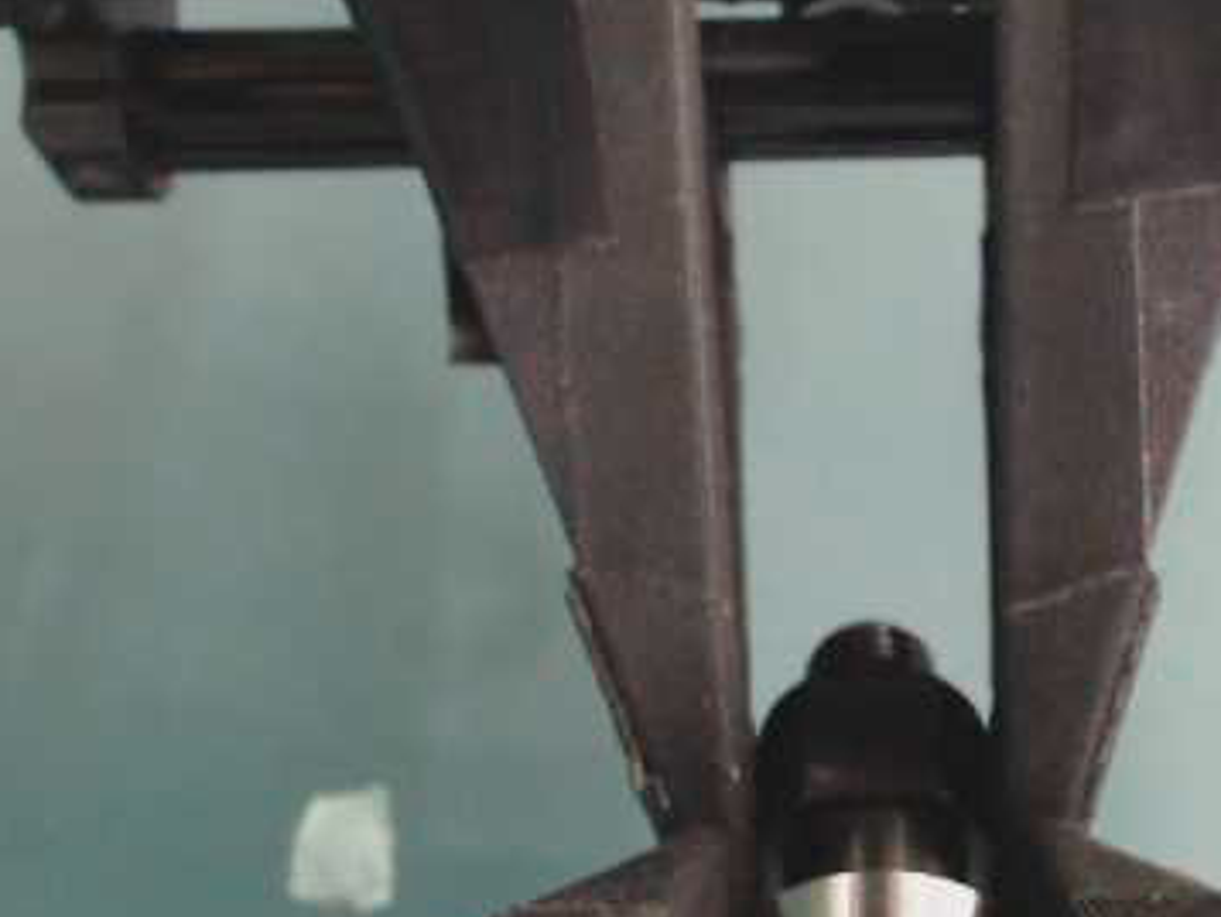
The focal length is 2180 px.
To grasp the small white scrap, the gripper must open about 12 mm.
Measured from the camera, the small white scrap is 263 mm away.
